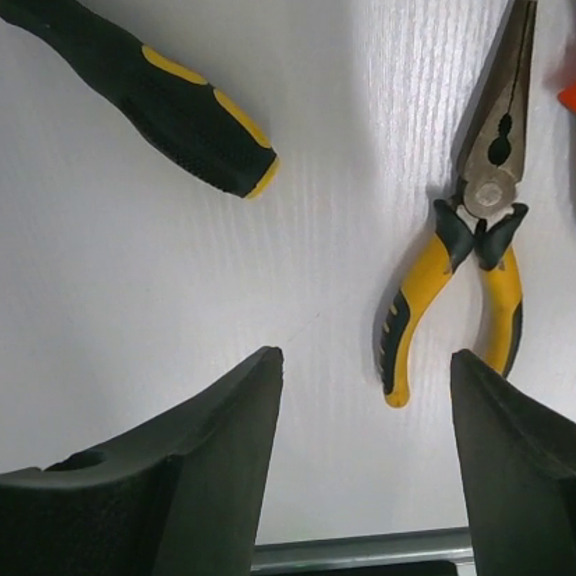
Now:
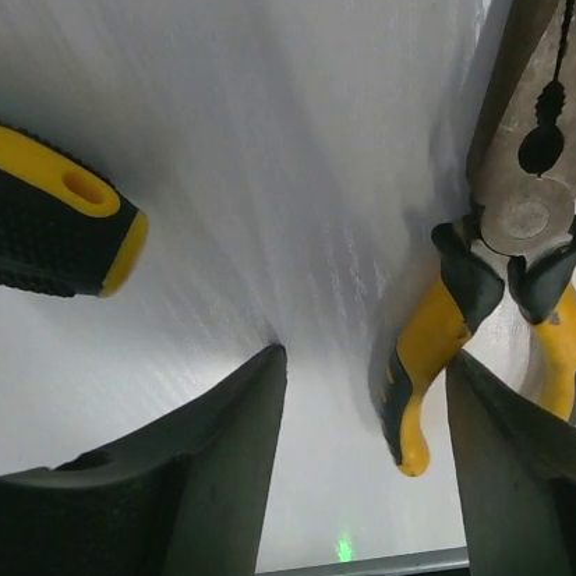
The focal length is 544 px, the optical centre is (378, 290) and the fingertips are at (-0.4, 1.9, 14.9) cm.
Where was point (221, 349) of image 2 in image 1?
[277, 265]
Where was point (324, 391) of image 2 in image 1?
[337, 310]
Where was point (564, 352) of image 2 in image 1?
[506, 296]
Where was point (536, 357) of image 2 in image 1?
[487, 301]
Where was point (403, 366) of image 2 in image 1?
[405, 297]
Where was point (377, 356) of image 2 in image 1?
[382, 293]
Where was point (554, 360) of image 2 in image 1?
[500, 302]
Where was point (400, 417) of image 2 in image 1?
[397, 344]
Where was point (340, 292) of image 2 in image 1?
[369, 237]
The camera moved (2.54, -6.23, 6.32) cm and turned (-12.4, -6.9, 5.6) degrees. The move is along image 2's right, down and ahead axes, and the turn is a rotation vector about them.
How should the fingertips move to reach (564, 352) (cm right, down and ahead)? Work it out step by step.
Same point in image 1: (506, 296)
Lens distortion: small
Corrected for the turn = (506, 296) rotated by (12.4, 6.9, -5.6) degrees = (576, 158)
Disparity in y = 158 - 352 = -194 px
Pixels from centre = 158 - 290 = -132 px
Depth = (focal length * move down - pixels from centre * move ahead) / disparity = (544 * (-6.23) - (-132) * 6.32) / (-194) = (-3389.12 - (-834.24)) / (-194) = -2554.88 / (-194) = 13.2 cm
Right of the camera = (x - centre x) * depth / focal length = (564 - 378) * 13.2 / 544 = 4.5 cm
Down from the camera = (y - centre y) * depth / focal length = (352 - 290) * 13.2 / 544 = 1.5 cm
From the fingertips = (right, down, depth) - fingertips = (4.5, 1.5, 13.2) - (-0.4, 1.9, 14.9) = (4.9, -0.4, -1.7) cm
Between the fingers? maybe
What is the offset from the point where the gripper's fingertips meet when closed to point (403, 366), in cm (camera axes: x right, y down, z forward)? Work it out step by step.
Same point in image 1: (405, 297)
Lens distortion: small
Corrected for the turn = (405, 297) rotated by (12.4, 6.9, -5.6) degrees = (468, 171)
Disparity in y = 171 - 366 = -195 px
Pixels from centre = 171 - 290 = -119 px
Depth = (focal length * move down - pixels from centre * move ahead) / disparity = (544 * (-6.23) - (-119) * 6.32) / (-195) = (-3389.12 - (-752.08)) / (-195) = -2637.04 / (-195) = 13.5 cm
Right of the camera = (x - centre x) * depth / focal length = (403 - 378) * 13.5 / 544 = 0.6 cm
Down from the camera = (y - centre y) * depth / focal length = (366 - 290) * 13.5 / 544 = 1.9 cm
From the fingertips = (right, down, depth) - fingertips = (0.6, 1.9, 13.5) - (-0.4, 1.9, 14.9) = (1.0, 0.0, -1.4) cm
Between the fingers? maybe
